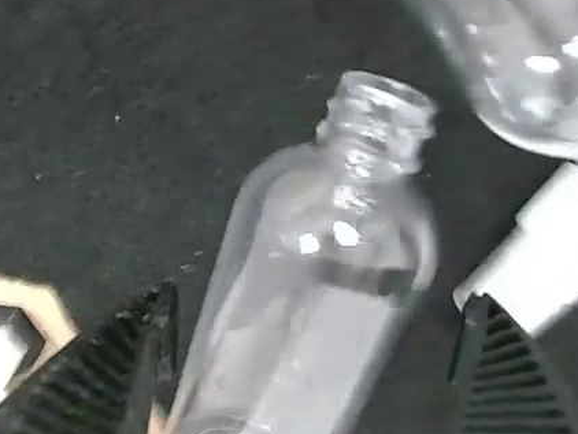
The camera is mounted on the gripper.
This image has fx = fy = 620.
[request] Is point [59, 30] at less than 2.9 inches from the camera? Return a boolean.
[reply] false
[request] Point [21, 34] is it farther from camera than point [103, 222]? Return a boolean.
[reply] false
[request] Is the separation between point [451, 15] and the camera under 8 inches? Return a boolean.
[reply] true
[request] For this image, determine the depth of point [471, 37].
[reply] 4.9 inches
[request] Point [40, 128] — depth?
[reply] 5.6 inches
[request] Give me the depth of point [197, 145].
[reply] 5.6 inches
